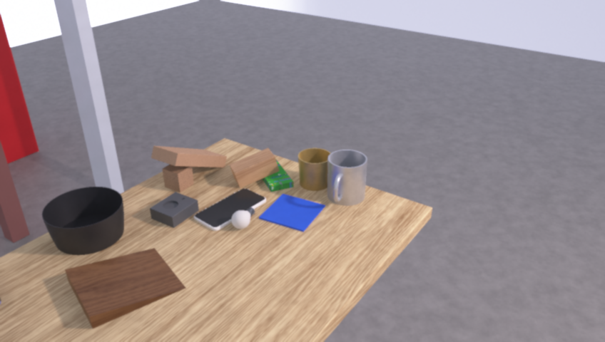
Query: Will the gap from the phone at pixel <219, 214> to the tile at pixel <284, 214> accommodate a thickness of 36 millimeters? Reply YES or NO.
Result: NO
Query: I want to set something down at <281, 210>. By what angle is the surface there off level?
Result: About 0 deg
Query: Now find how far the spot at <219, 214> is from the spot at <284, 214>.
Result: About 136 millimeters
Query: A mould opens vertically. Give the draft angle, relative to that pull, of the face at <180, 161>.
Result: About 0 deg
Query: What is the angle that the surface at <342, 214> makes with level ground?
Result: About 0 deg
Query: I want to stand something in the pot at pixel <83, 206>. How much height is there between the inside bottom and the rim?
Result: About 64 millimeters
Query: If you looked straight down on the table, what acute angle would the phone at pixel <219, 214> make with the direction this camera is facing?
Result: About 41 deg
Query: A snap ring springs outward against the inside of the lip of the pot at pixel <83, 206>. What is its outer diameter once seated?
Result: About 146 millimeters
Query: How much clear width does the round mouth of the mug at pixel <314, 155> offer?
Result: About 72 millimeters
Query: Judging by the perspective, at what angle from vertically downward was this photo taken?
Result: About 61 deg
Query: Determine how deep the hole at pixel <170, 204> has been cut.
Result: About 6 millimeters
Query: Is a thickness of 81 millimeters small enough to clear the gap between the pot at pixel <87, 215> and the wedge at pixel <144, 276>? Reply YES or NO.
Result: NO
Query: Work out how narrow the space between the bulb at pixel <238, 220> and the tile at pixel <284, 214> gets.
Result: About 12 millimeters
